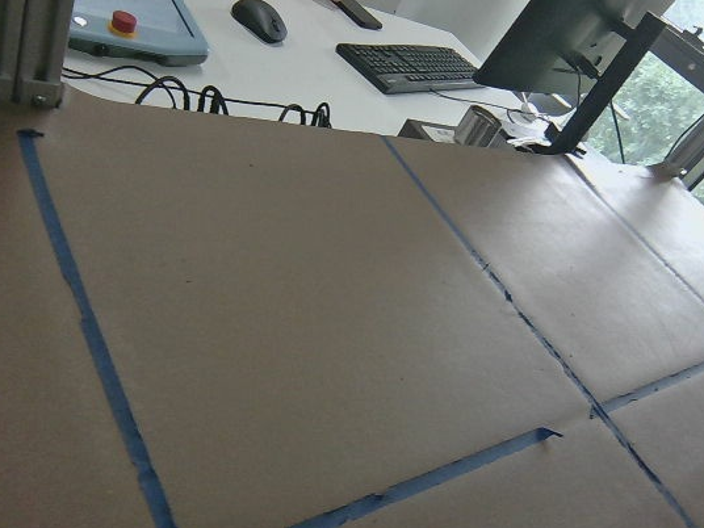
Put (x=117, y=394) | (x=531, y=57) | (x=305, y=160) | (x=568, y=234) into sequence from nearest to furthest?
1. (x=117, y=394)
2. (x=305, y=160)
3. (x=568, y=234)
4. (x=531, y=57)

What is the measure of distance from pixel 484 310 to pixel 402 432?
192 mm

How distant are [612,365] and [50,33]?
574 millimetres

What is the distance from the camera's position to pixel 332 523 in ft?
1.13

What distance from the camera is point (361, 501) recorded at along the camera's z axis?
1.196ft

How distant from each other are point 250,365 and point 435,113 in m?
0.87

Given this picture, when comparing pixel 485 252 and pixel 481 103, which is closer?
pixel 485 252

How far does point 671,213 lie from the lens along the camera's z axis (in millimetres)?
1042

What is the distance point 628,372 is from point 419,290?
0.24 metres

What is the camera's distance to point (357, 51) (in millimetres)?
1168

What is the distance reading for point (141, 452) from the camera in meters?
0.33

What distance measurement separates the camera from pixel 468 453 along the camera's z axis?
16.98 inches

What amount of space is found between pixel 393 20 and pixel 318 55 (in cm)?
46.7

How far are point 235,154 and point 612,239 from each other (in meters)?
0.54

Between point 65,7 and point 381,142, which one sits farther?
point 381,142

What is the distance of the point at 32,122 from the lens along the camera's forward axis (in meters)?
0.47

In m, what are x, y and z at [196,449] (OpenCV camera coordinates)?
(-0.087, 0.104, 0.340)

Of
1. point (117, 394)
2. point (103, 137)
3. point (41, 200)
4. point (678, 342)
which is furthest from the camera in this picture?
point (678, 342)

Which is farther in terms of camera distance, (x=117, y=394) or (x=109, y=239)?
(x=109, y=239)

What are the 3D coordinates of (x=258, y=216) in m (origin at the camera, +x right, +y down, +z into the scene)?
(-0.079, -0.040, 0.515)

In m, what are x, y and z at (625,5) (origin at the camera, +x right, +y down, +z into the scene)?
(0.471, -0.444, 1.044)

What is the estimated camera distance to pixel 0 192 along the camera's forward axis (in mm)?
408

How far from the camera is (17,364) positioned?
32.9cm
